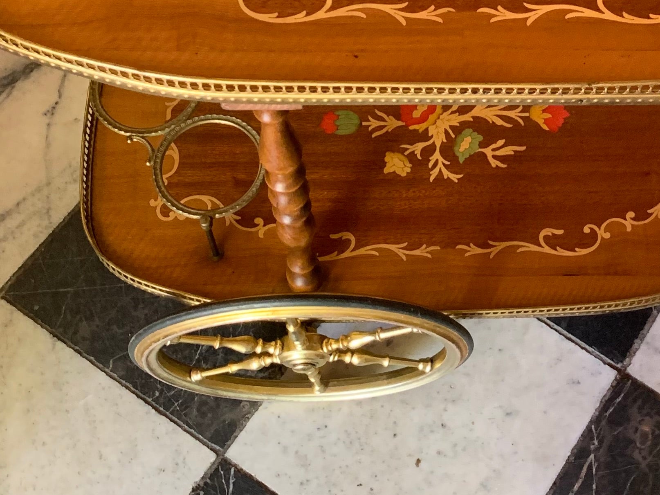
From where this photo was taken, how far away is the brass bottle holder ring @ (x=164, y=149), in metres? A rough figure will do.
Depth: 1.27 m.
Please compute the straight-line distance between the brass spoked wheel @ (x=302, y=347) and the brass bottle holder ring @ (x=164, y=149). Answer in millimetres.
~198 mm
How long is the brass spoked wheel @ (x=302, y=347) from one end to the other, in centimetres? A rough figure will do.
About 27 cm, I think.
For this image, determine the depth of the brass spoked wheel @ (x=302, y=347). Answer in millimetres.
That's 1215 mm.
